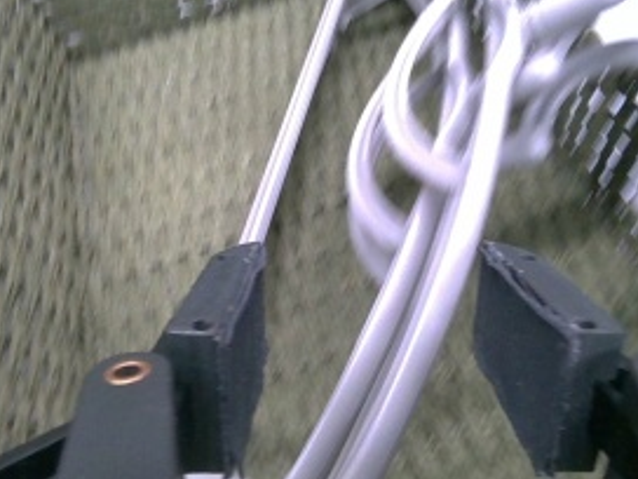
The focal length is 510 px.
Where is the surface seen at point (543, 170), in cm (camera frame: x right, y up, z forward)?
(11.3, 3.5, 25.7)

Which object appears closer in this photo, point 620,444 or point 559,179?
point 620,444

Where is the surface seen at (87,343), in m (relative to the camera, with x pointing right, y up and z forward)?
(-0.109, -0.049, 0.239)

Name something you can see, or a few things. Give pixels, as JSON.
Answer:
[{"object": "hanger rods", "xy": [432, 289]}]

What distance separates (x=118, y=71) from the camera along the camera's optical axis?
337 mm

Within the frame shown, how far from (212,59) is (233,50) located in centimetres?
1.5

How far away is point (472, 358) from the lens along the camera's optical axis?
0.213m

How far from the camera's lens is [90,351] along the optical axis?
23.7 cm

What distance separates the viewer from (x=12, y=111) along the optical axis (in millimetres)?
241

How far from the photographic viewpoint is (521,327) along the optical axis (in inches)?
3.28

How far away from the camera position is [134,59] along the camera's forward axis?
341mm

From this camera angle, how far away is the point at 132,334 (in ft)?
0.784

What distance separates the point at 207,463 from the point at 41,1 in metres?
0.337

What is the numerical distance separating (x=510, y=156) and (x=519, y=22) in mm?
46

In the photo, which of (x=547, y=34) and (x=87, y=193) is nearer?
(x=547, y=34)

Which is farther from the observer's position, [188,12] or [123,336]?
[188,12]

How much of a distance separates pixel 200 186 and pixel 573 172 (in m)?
0.193

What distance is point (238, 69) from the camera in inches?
12.75
